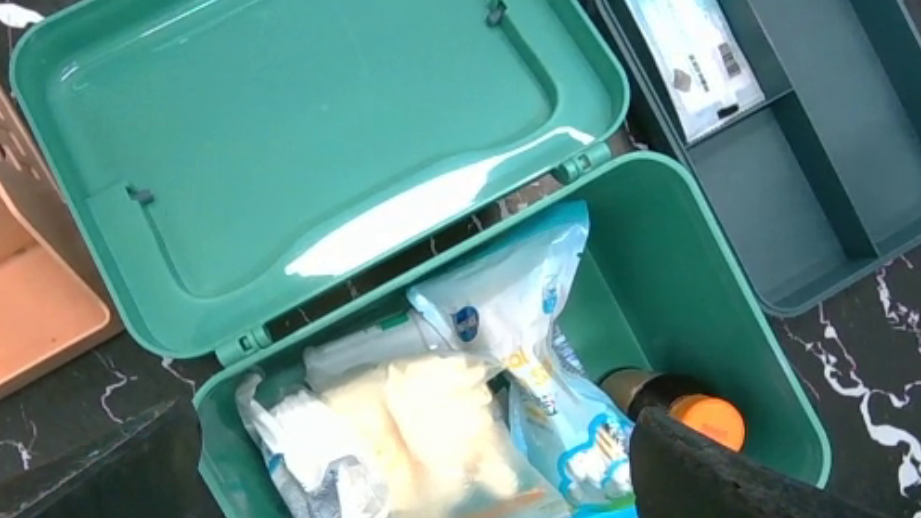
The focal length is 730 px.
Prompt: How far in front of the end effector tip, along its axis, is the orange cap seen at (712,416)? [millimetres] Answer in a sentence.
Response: The forward distance from the fingertips along the gripper's pointing direction to the orange cap seen at (712,416) is 86 mm.

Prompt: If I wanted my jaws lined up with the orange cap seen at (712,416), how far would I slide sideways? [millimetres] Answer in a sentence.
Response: The side-to-side move that centers the gripper on the orange cap seen at (712,416) is 124 mm to the right.

